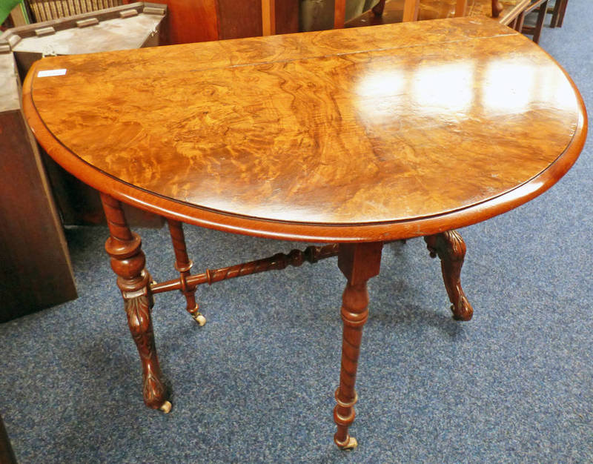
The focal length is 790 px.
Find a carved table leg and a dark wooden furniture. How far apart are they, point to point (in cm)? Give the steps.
Carved table leg: at (135, 299), depth ≈ 170.9 cm
Dark wooden furniture: at (308, 151), depth ≈ 141.6 cm
Difference across the image ≈ 47.0 cm
Depth difference = 170.9 - 141.6 = 29.3 cm
Distance = √(difference across the image² + depth difference²) = √(47.0² + 29.3²) = 55.4 cm
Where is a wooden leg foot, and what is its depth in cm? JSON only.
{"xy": [451, 269], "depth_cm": 200.0}
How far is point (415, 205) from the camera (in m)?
1.298
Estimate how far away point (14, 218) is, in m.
1.934
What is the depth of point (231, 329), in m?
2.059
